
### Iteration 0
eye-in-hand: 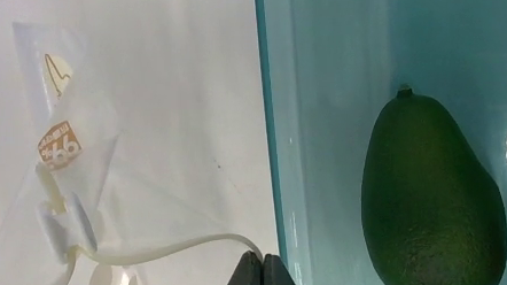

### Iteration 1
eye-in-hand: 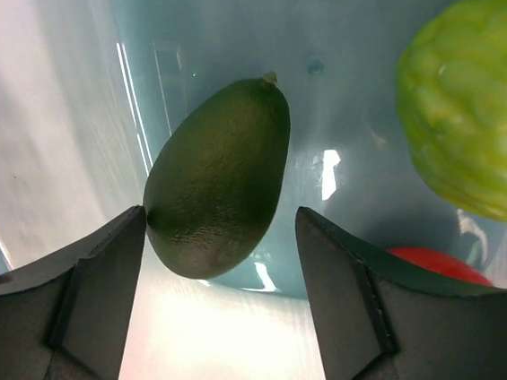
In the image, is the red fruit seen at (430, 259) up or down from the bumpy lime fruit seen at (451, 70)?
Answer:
Down.
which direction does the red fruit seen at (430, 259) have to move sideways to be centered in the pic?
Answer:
Left.
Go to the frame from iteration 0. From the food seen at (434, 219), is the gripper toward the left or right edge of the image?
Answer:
Left.
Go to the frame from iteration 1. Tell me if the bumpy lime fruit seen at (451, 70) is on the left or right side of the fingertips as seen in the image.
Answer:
Right.
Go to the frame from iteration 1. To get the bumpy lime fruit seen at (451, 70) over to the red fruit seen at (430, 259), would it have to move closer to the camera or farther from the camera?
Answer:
Farther.
